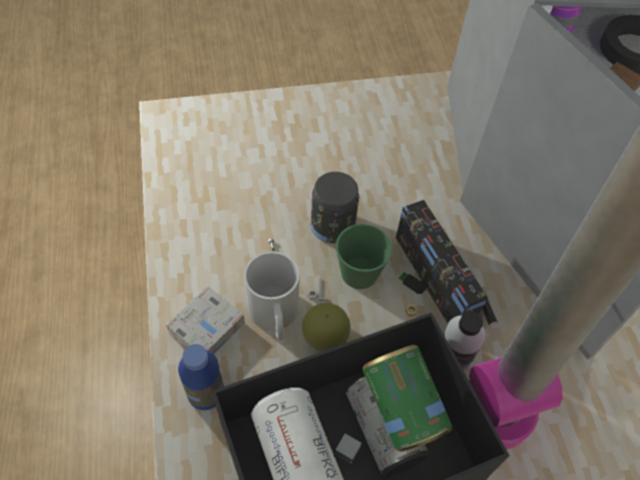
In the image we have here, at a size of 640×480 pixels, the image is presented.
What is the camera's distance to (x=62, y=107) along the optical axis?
2306 millimetres

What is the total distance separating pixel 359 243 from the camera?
1.03m

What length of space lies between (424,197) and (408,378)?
425mm

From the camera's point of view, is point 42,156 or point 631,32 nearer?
point 631,32

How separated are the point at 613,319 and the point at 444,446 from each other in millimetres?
282

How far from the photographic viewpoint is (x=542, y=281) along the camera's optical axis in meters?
1.00

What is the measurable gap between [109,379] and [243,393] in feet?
3.47

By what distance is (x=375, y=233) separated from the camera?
1.01 metres

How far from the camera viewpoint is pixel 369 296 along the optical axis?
1024 millimetres

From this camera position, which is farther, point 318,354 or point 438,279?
point 438,279

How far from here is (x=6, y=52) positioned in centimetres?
244.5

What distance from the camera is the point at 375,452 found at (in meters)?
0.85

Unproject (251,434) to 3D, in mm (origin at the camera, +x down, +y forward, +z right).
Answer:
(262, 898, -92)

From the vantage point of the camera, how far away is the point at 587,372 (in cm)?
96.8

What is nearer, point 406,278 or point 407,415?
point 407,415

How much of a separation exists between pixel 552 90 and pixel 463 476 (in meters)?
0.47

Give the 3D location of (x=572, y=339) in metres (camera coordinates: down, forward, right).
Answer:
(0.100, 0.668, 0.253)
